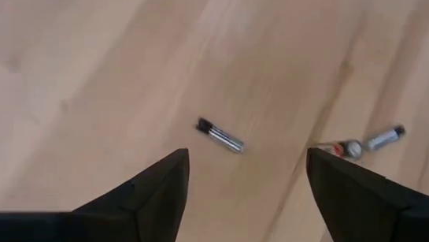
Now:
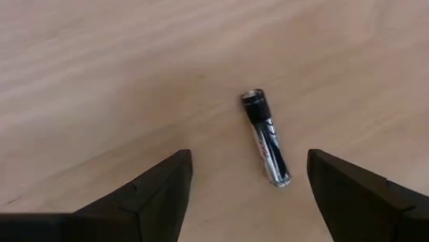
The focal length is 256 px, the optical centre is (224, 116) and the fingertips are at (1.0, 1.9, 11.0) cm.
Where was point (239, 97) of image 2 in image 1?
[193, 125]
